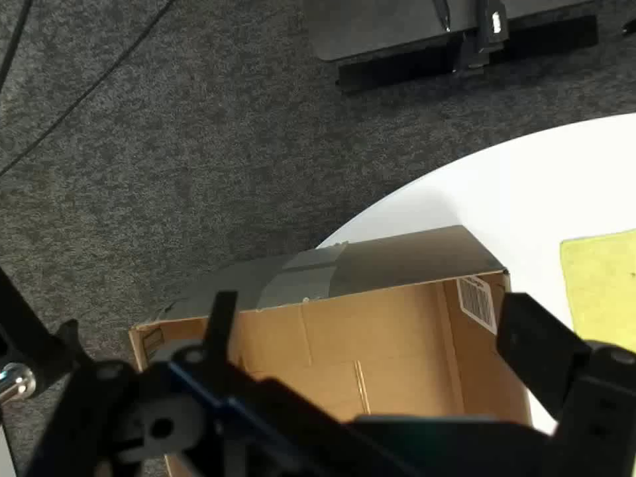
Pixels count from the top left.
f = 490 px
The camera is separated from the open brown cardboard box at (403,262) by fifty-two centimetres.
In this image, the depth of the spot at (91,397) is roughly ten centimetres.
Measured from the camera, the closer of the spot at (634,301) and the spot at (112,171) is the spot at (634,301).
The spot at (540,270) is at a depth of sixty-seven centimetres.
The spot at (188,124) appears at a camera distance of one hundred forty-seven centimetres.
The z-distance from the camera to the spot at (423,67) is one hundred thirty-five centimetres.
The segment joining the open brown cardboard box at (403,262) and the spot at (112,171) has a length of one hundred twenty-eight centimetres.
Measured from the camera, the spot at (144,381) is eleven centimetres away.
